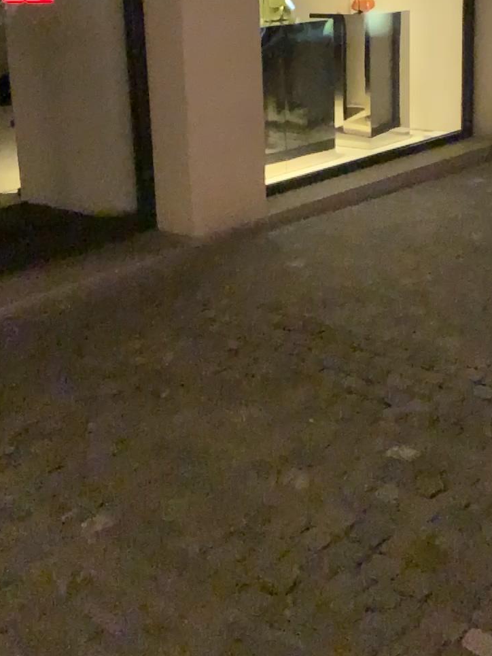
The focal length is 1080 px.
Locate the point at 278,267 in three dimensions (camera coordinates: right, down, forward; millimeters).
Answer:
(146, -277, 4938)

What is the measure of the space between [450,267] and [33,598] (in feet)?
9.23

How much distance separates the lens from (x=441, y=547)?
9.10 feet

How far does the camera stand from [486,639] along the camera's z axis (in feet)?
7.95

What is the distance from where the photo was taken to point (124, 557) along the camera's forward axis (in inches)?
109

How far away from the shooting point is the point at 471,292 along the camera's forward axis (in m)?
4.55

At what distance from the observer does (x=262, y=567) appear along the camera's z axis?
272cm

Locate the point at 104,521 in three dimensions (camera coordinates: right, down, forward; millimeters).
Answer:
(-365, 502, 2938)

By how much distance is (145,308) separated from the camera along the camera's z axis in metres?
4.46

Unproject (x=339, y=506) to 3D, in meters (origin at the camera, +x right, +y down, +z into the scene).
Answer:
(0.25, 0.48, 2.98)

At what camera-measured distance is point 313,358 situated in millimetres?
3950

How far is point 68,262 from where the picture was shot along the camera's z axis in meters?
4.88

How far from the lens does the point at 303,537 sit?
112 inches
